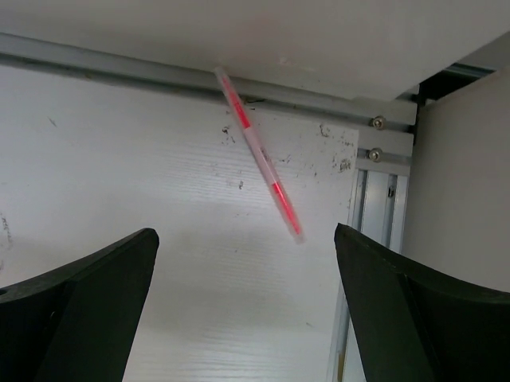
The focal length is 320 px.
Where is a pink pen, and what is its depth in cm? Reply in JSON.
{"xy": [263, 159], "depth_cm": 25.7}
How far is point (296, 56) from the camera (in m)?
0.218
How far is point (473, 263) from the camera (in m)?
0.225
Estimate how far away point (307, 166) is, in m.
0.263
